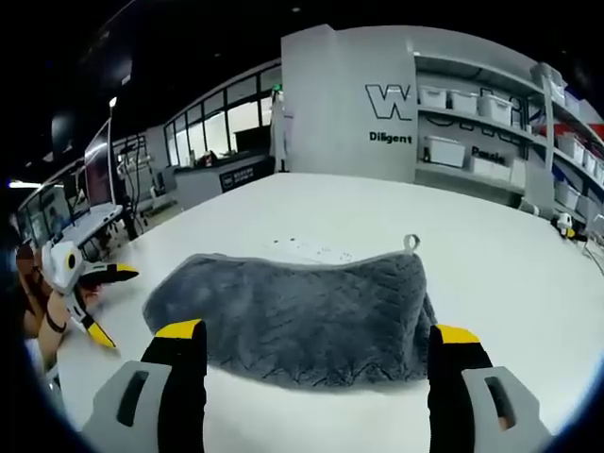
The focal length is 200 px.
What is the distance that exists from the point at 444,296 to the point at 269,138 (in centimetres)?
347.1

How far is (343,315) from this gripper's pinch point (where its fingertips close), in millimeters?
77

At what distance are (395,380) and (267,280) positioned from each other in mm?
193

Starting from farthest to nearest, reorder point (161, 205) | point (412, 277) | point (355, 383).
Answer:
1. point (161, 205)
2. point (412, 277)
3. point (355, 383)

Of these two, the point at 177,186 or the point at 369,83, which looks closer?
the point at 369,83

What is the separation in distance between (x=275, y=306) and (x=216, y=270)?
0.400ft

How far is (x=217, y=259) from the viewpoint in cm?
29.8

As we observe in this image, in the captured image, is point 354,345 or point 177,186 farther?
point 177,186

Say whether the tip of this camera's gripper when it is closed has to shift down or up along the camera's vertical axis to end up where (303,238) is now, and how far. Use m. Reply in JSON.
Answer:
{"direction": "up", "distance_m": 0.051}

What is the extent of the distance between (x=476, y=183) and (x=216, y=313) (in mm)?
2502

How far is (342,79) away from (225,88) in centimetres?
287.7

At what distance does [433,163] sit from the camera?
5.272 feet

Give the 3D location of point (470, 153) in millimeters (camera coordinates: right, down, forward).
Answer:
(1812, -961, 1623)

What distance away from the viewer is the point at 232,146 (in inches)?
146.66

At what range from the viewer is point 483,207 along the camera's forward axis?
53.0 cm

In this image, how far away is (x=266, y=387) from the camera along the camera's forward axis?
0.15m

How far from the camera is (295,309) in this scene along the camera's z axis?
21.2 centimetres

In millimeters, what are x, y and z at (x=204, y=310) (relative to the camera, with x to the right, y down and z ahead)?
(-140, 94, 213)

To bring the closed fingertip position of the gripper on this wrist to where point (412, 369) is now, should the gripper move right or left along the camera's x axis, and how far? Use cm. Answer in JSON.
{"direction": "right", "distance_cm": 7.3}

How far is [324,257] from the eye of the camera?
34.2cm

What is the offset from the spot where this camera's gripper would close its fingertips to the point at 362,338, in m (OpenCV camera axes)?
(0.034, 0.040, 0.037)

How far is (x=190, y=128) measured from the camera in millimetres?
4021

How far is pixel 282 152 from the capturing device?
2.33 metres

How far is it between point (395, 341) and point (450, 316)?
0.394ft

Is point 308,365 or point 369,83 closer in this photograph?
point 308,365

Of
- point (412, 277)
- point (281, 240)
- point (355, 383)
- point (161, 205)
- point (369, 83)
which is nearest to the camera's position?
point (355, 383)

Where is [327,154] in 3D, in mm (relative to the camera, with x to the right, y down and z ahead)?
(180, -1063, 2428)
